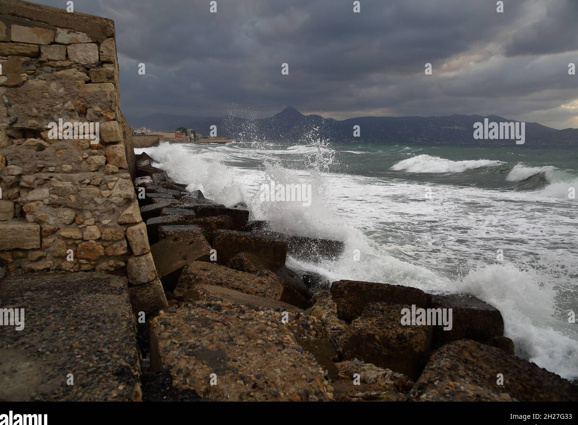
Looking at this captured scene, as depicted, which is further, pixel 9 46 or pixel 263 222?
pixel 263 222

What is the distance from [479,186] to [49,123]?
19.8m

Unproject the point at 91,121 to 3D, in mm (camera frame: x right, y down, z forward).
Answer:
(-1969, -908, 3639)

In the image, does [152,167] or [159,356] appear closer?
[159,356]

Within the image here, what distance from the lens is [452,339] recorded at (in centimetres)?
377

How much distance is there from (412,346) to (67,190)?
3555 mm

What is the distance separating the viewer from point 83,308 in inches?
110

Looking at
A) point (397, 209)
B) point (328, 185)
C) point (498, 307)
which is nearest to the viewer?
point (498, 307)

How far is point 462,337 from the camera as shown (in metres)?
3.79

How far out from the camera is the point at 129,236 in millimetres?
3647

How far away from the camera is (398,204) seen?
12.8 m

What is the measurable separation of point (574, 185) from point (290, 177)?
12.8 meters

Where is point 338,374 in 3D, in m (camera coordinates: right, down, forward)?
(0.40, 1.31, 2.96)

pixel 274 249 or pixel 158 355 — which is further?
pixel 274 249

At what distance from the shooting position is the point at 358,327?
11.5 ft

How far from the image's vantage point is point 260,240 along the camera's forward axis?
5.38 meters

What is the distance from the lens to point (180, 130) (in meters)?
79.5

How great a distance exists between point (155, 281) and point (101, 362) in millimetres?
1632

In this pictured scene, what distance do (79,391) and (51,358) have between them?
0.41 meters

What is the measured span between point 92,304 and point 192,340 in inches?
38.9

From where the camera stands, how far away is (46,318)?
102 inches

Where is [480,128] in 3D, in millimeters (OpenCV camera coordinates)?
(4892, -2137, 9387)

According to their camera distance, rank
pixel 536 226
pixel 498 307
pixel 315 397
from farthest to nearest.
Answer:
pixel 536 226
pixel 498 307
pixel 315 397
